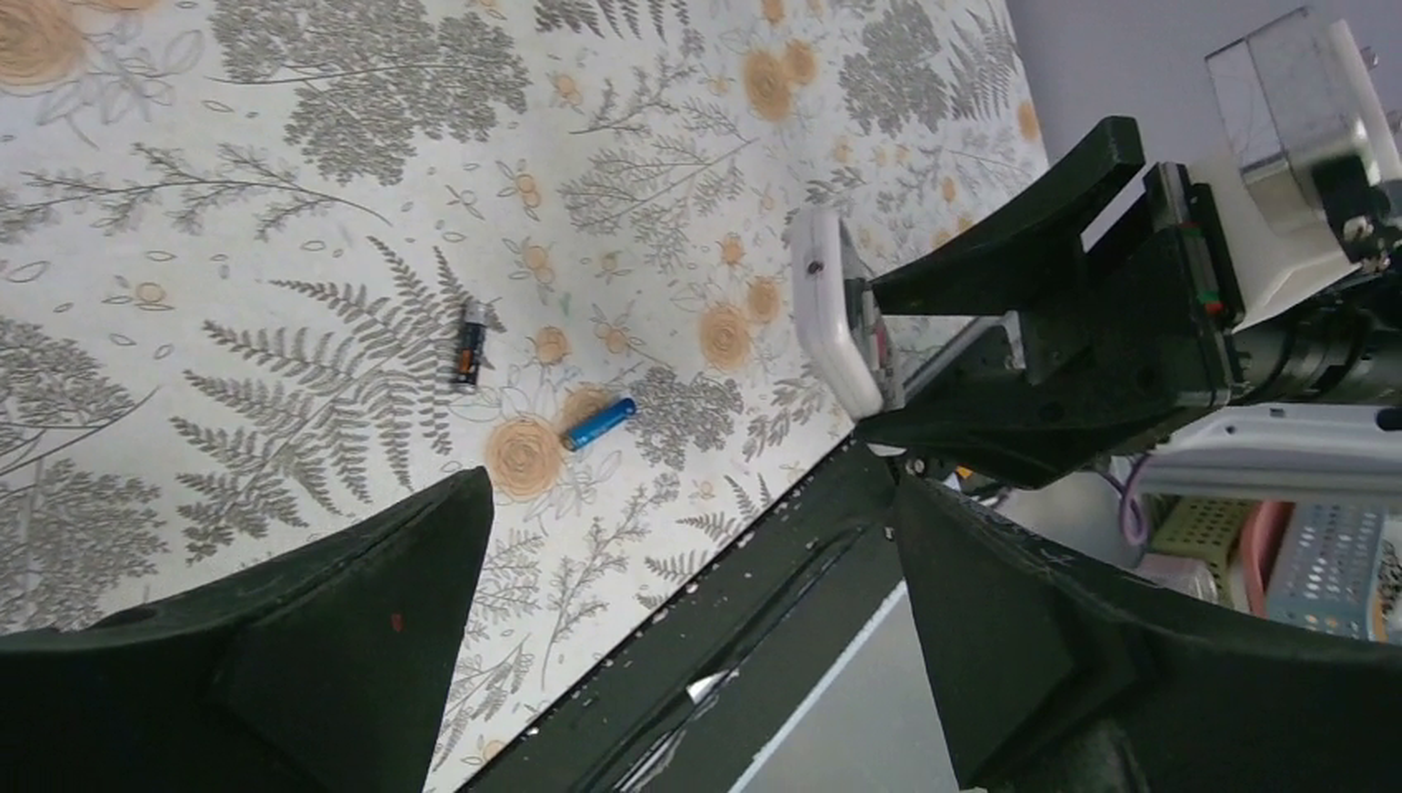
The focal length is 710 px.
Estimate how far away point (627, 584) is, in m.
0.38
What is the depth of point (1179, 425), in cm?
21.6
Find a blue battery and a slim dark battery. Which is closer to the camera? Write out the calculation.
Blue battery: pixel (610, 417), depth ≈ 36.8 cm
Slim dark battery: pixel (475, 314), depth ≈ 33.1 cm
Compare the depths: 33.1 < 36.8
Closer: slim dark battery
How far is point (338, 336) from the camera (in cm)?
29.5
